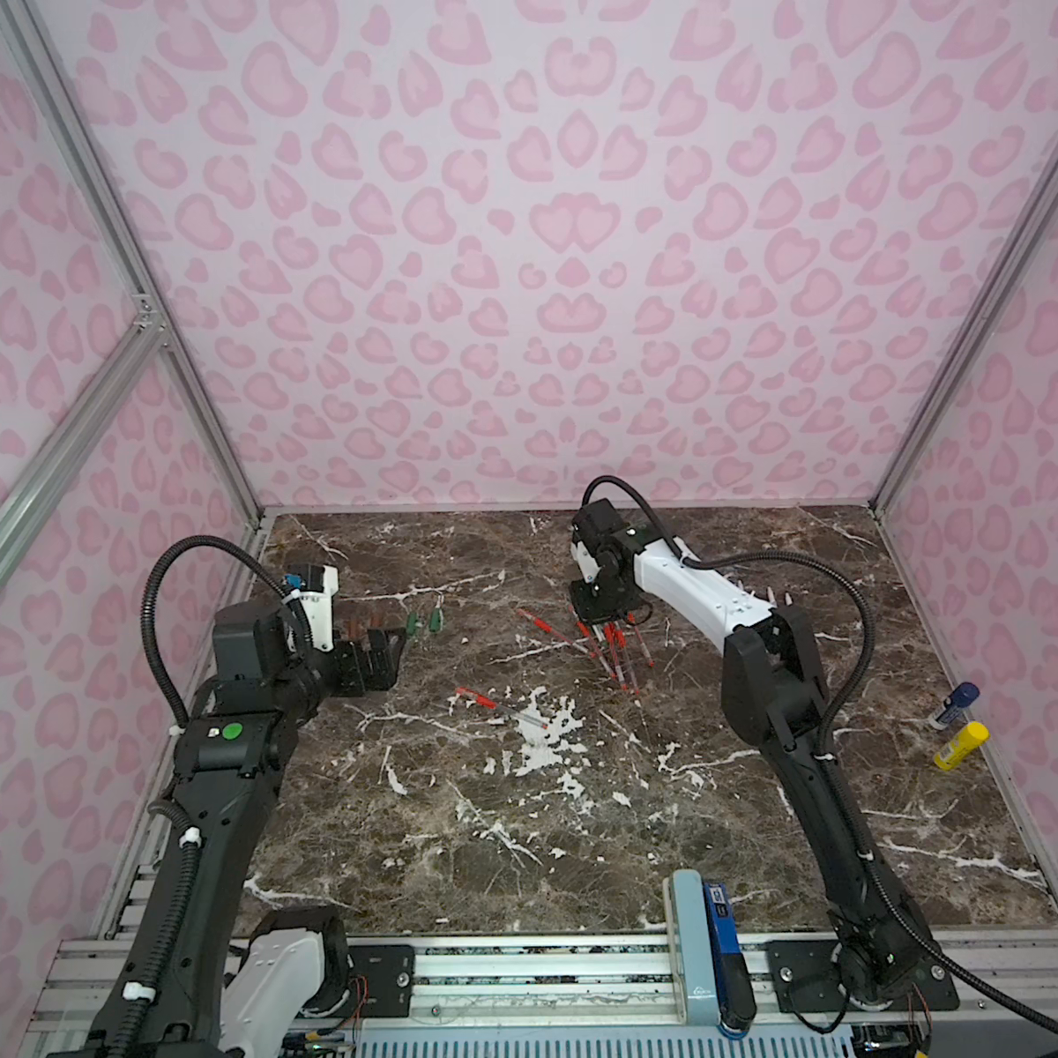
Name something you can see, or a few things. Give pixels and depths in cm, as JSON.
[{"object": "aluminium frame diagonal bar", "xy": [124, 369], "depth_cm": 85.4}, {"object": "red pen lying alone", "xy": [463, 690], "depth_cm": 99.0}]
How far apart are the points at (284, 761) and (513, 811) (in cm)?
40.3
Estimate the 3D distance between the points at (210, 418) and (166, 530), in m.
0.20
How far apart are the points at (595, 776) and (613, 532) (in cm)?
33.5
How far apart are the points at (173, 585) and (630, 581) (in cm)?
72.0
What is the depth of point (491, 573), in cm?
113.7
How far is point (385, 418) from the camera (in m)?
1.12
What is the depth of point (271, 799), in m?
0.54
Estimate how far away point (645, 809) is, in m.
0.88
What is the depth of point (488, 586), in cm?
111.8
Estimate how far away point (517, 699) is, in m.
0.98
